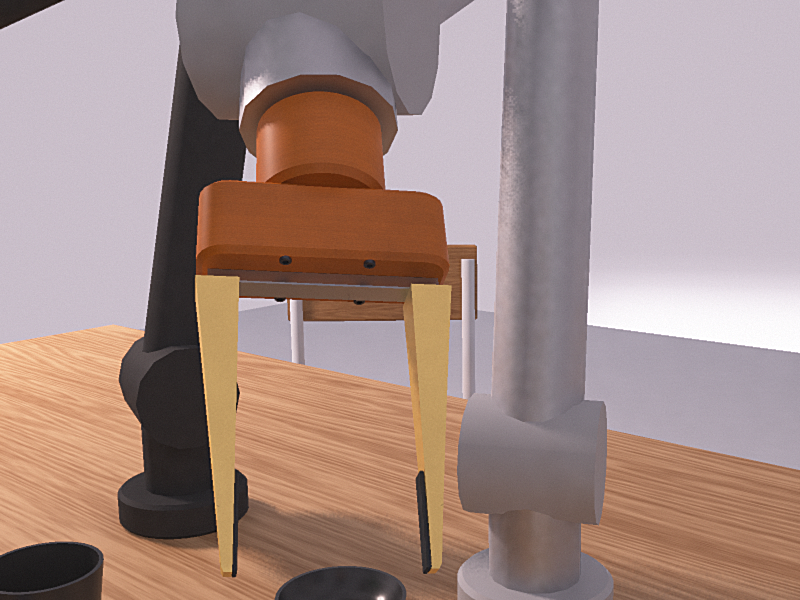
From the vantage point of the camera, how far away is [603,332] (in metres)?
5.288

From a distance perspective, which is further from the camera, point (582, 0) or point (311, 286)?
point (582, 0)

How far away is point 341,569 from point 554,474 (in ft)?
0.716

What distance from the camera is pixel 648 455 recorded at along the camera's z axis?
1140 millimetres

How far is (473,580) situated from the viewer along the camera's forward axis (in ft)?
2.460

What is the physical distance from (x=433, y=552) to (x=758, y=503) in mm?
750

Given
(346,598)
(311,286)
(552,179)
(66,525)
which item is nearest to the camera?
(311,286)

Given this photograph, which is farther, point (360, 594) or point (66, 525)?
point (66, 525)

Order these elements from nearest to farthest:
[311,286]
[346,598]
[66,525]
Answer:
1. [311,286]
2. [346,598]
3. [66,525]

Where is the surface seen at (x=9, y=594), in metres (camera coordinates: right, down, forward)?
(-0.249, 0.188, 0.606)

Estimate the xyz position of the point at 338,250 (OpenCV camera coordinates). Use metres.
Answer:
(-0.025, -0.020, 0.381)

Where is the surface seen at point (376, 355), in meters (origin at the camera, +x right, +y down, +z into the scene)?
(-0.120, 0.283, 4.833)

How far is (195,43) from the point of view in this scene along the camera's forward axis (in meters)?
0.445

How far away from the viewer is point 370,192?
15.69 inches

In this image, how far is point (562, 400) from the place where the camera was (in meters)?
0.714

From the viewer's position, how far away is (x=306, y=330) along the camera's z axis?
18.079ft

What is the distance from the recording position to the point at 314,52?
413mm

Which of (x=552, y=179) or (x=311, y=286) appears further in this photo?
(x=552, y=179)

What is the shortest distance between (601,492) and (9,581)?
1.444ft

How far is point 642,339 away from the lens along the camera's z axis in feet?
16.686

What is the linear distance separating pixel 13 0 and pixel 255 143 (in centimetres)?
52.0

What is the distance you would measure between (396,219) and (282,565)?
0.554m

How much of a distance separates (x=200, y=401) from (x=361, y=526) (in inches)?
7.97
